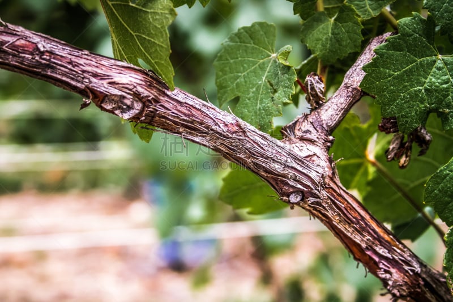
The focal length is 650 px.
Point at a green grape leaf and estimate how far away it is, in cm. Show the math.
Location: (255, 74)
Edges: (247, 26), (264, 131)
Apparent size = sqrt((264 - 247)^2 + (131 - 26)^2) = 106 px
Real size: about 9.0 cm
Depth = focal length * real size / apparent size = 650 * 9.0 / 106 = 55.2 cm
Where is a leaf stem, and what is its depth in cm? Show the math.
Location: (406, 195)
Edges: (367, 156), (444, 244)
Apparent size = sqrt((444 - 367)^2 + (244 - 156)^2) = 117 px
Real size: about 11.1 cm
Depth = focal length * real size / apparent size = 650 * 11.1 / 117 = 61.7 cm
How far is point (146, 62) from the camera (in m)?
0.49
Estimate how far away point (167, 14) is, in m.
0.48
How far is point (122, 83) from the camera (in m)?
0.47
